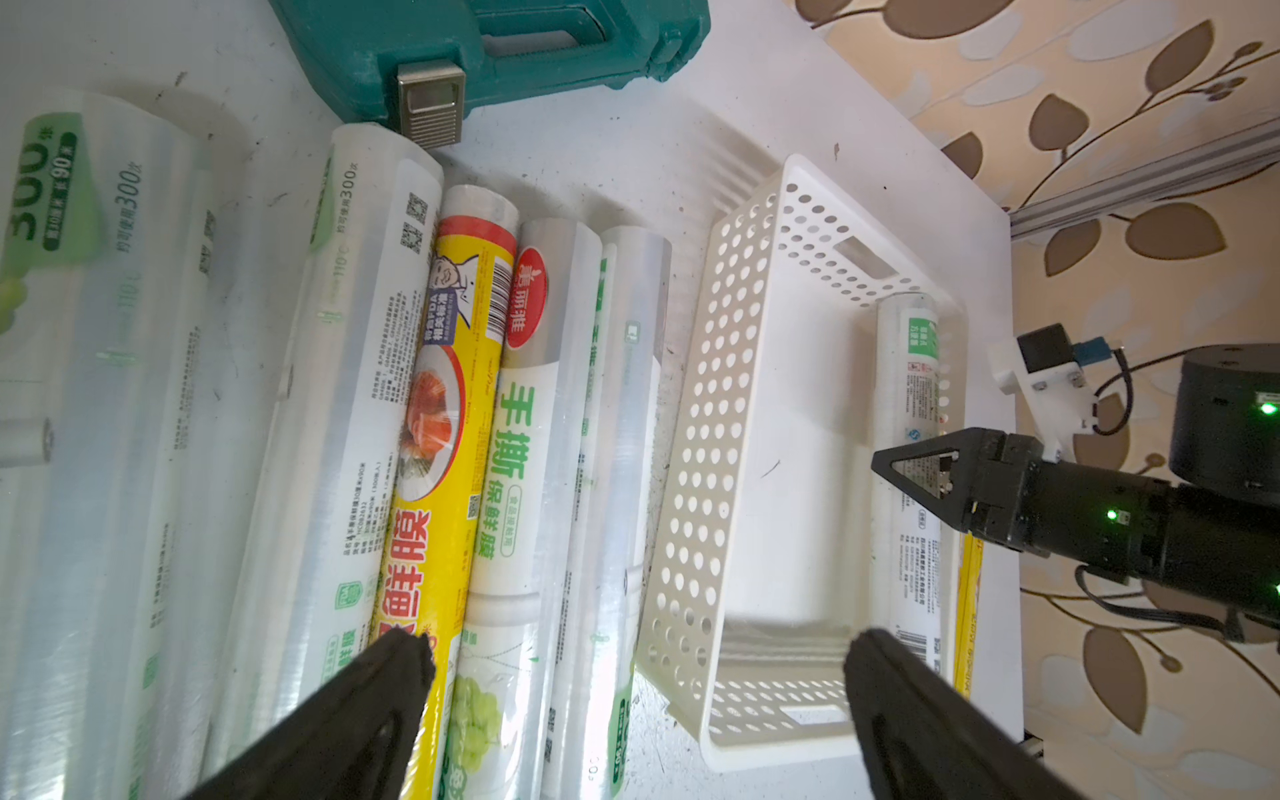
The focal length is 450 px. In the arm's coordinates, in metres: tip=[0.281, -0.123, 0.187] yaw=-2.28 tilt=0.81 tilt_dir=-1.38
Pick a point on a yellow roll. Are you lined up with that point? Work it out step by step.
Yellow roll: pixel (444, 451)
Spot straight below the gripper: (472, 544)
Gap right in the image ≈ -0.017 m
Gap up in the image ≈ 0.042 m
Image right, in the arm's axes = (cos(yaw), sin(yaw)) = (cos(-2.28), sin(-2.28)) = (-0.651, -0.759)
Image up, in the arm's axes = (-sin(yaw), cos(yaw)) = (0.759, -0.651)
Move = gap right · image right + gap up · image up = -0.017 · (-0.651, -0.759) + 0.042 · (0.759, -0.651) = (0.043, -0.014) m
New position = tip + move = (0.281, -0.123) + (0.043, -0.014) = (0.324, -0.137) m
Length of the move = √(0.043² + (-0.014)²) = 0.045 m
Lined up (within 0.02 m)? 0.045 ≥ 0.02, so no
